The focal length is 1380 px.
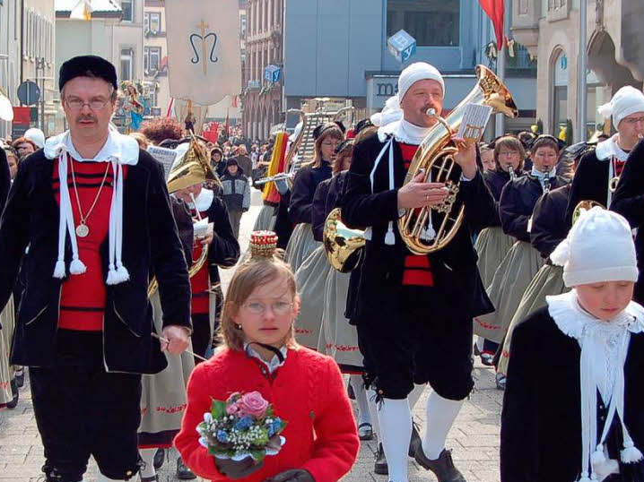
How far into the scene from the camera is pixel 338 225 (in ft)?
23.6

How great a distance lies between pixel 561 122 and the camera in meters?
29.4

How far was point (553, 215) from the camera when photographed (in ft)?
27.6

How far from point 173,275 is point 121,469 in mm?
724

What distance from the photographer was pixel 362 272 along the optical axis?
250 inches

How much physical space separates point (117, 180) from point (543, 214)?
4.08 metres

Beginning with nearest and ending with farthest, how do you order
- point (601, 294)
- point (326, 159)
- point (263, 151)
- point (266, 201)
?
point (601, 294) → point (326, 159) → point (266, 201) → point (263, 151)

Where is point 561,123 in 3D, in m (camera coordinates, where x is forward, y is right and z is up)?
(29.44, 5.08, 2.51)

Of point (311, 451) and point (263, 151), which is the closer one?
point (311, 451)

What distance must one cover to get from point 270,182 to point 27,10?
34.8m

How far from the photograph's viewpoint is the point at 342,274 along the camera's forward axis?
8517 mm

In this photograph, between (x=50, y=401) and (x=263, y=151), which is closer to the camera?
(x=50, y=401)

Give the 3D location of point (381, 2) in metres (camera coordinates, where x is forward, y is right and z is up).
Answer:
(51.99, 2.25, 9.00)

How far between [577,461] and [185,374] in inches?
126

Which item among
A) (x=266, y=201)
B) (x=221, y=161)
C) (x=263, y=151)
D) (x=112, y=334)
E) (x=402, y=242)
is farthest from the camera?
(x=263, y=151)

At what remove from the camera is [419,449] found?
668cm

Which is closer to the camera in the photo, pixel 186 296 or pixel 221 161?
pixel 186 296

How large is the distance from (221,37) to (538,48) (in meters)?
15.4

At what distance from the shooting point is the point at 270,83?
249 feet

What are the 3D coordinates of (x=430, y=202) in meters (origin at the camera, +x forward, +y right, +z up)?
(5.92, 0.46, 0.17)

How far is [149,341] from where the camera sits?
4.89 meters

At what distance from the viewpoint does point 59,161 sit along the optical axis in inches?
195

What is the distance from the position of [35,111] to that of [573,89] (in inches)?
833
